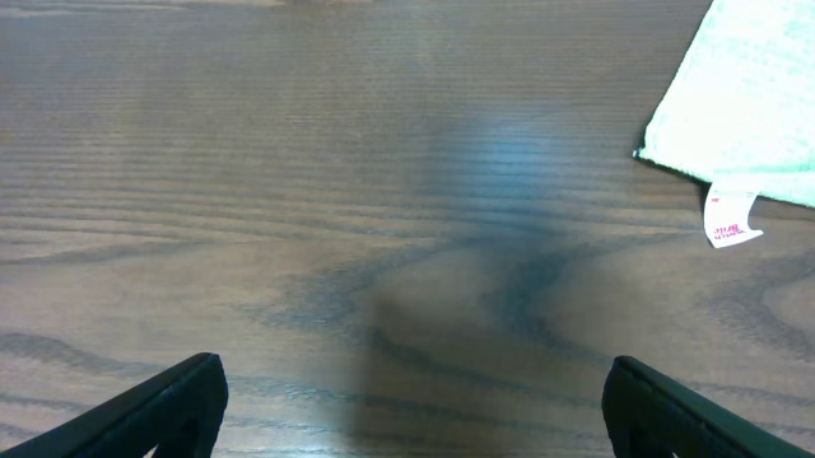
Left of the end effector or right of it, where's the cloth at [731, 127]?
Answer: right
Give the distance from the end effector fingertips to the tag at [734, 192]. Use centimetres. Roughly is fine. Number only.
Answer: 22
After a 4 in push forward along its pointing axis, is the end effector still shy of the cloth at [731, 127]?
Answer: Yep
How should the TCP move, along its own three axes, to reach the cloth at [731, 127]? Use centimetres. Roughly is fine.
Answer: right 18, up 2, forward 16
